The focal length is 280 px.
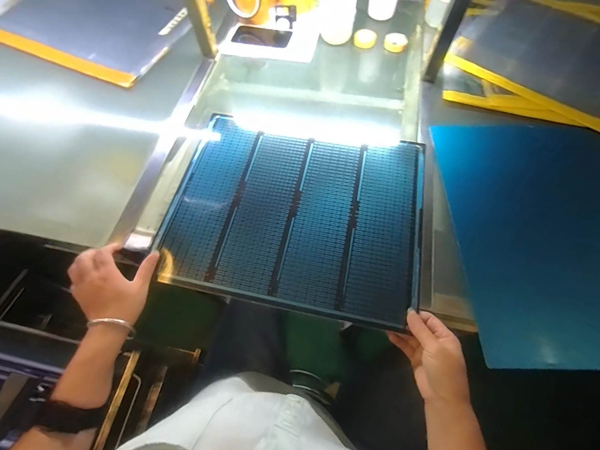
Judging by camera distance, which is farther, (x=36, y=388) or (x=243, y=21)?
(x=243, y=21)

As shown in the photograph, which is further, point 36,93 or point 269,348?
point 36,93

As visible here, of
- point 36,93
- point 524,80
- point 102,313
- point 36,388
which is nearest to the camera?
point 36,388

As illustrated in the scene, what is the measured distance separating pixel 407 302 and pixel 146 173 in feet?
1.700

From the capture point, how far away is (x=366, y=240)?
466 millimetres

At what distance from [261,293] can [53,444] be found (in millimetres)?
281

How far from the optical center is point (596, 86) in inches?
23.41

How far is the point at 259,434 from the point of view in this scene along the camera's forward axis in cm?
24.3

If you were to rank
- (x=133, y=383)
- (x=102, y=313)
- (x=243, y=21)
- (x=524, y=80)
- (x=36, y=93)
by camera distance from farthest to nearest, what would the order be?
(x=36, y=93) → (x=243, y=21) → (x=524, y=80) → (x=133, y=383) → (x=102, y=313)

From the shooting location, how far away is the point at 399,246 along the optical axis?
1.505ft

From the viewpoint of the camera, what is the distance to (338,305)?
0.422 m

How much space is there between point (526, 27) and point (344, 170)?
2.086 feet

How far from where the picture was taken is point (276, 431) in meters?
0.254

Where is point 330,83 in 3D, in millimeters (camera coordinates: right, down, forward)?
(77, -360, 717)

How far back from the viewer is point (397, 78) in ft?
2.076

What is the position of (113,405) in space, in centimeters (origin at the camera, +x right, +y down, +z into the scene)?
(-35.1, 33.9, 53.1)

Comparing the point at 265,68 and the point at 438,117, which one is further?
the point at 265,68

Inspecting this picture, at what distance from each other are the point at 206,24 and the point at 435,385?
2.565 feet

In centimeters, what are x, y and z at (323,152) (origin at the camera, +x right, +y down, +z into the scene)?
(4.5, -14.0, 54.7)

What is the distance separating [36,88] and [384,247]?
3.957 ft

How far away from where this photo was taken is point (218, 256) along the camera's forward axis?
1.524 feet

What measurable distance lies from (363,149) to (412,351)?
0.360 meters

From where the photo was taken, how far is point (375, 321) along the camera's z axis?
1.364 ft
